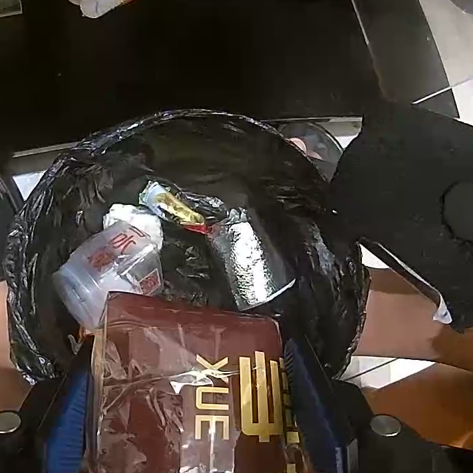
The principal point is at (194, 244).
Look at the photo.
Query: From the gripper camera's point of view, where exactly is the silver foil roll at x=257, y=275? Please answer with x, y, z in centimetres using the axes x right, y down, z forward.
Result: 5.4, 2.8, 37.3
Query: Camera-frame coordinates of the brown snack pack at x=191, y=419 (x right, y down, z forward), in centimetres?
Result: -0.2, 4.2, 9.2
